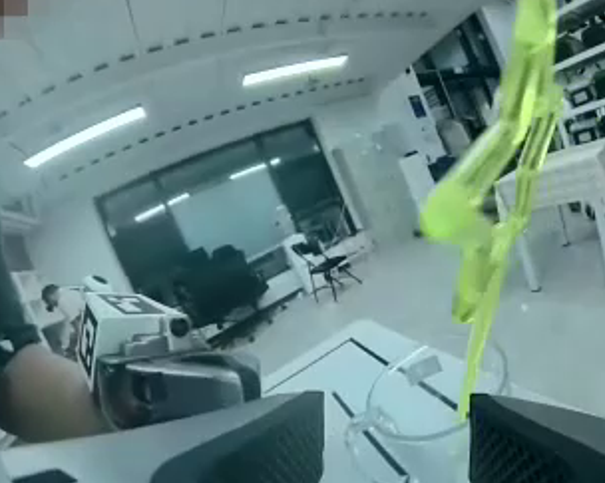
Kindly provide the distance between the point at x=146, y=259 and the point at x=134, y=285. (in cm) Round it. 42 centimetres
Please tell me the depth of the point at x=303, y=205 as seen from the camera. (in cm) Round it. 511 centimetres
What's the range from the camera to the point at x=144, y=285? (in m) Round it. 4.52 metres
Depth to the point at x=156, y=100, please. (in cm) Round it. 329 centimetres
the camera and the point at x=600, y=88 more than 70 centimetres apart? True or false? true
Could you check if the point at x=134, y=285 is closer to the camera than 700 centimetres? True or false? true
